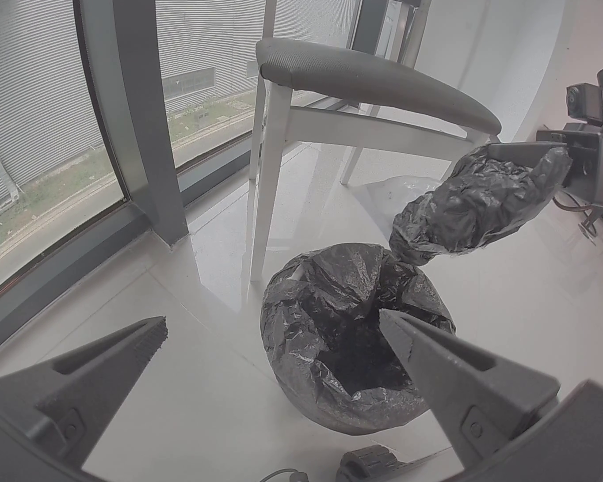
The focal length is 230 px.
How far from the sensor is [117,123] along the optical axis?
0.961 feet

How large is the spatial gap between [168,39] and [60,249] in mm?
547

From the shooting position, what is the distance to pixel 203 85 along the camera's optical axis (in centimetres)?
50.2

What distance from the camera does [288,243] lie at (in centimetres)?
60.4

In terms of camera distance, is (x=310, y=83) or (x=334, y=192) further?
(x=334, y=192)

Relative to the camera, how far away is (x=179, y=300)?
1.507 feet

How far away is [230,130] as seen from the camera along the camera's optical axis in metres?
0.695

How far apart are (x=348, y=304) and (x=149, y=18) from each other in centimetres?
48.0

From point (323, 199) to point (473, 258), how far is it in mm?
597

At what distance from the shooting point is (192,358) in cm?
40.2

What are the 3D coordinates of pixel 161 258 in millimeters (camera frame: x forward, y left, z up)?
(502, 341, -52)

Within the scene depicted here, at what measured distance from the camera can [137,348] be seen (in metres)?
0.067

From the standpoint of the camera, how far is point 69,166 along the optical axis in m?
0.307

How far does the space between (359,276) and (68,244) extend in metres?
0.600

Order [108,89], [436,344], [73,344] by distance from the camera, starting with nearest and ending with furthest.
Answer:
[436,344] < [108,89] < [73,344]

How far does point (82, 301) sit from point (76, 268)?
0.080 metres

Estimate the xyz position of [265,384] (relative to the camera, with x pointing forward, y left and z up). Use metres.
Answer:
(0.410, 0.062, -0.280)

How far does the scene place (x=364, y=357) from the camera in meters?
0.373

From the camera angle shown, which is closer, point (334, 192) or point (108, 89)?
point (108, 89)

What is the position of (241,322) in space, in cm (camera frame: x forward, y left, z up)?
(47.0, 12.3, -17.6)

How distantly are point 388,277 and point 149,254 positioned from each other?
531 millimetres

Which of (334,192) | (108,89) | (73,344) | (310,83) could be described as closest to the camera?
(310,83)

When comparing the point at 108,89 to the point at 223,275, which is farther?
the point at 223,275
